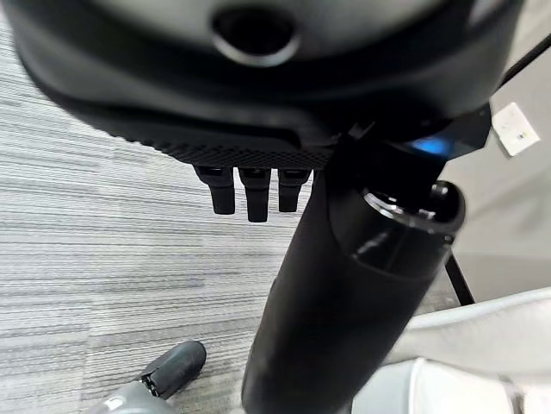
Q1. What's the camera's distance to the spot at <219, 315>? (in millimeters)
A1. 567 mm

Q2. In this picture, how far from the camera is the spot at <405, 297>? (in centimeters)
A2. 8.2 cm

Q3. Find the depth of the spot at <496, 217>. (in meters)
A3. 0.933 m

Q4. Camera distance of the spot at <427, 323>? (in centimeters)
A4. 40.1 cm

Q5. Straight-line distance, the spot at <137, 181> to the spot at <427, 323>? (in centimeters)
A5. 63.9 cm

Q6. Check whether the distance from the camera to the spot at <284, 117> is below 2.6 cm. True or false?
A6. false

